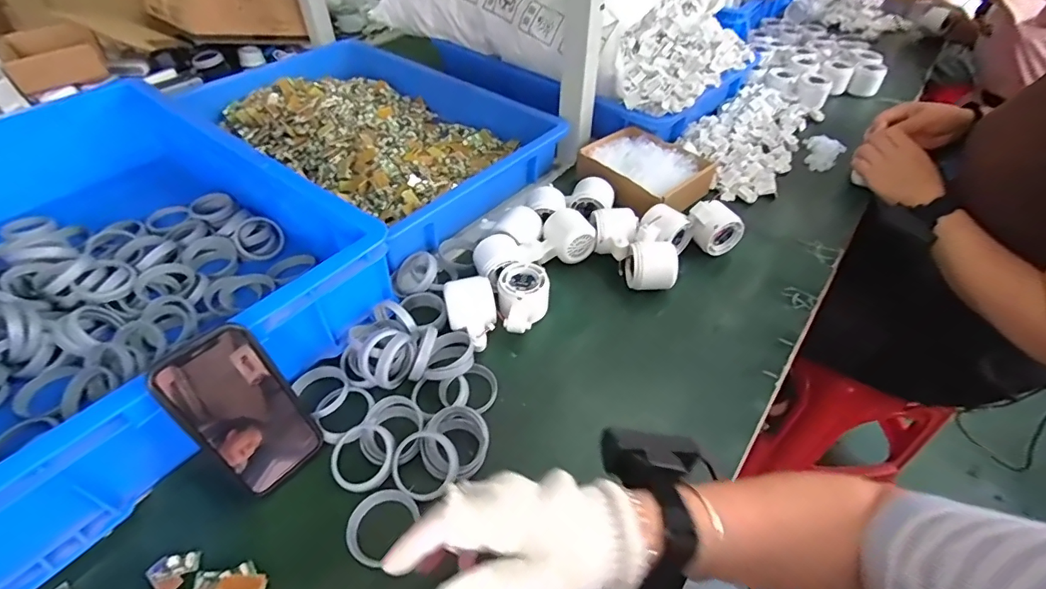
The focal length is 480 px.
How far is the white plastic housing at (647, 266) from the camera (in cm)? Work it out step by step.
Edge pixels: (623, 266), (678, 266)
True span across the line of sight ~ 6.6 cm
Apparent span = 678 - 623 = 55 px
Distance from the camera = focal length * true span / apparent span = 480 * 6.6 / 55 = 57.6 cm
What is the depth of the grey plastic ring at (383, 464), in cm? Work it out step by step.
Edge pixels: (362, 424), (362, 492)
True span across the line of sight ~ 6.2 cm
Apparent span = 492 - 424 = 68 px
Distance from the camera = focal length * true span / apparent span = 480 * 6.2 / 68 = 43.8 cm
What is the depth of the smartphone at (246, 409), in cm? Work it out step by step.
Edge pixels: (185, 345), (291, 473)
True span across the line of sight ~ 13.9 cm
Apparent span = sqrt((291 - 185)**2 + (473 - 345)**2) = 166 px
Distance from the camera = focal length * true span / apparent span = 480 * 13.9 / 166 = 40.2 cm
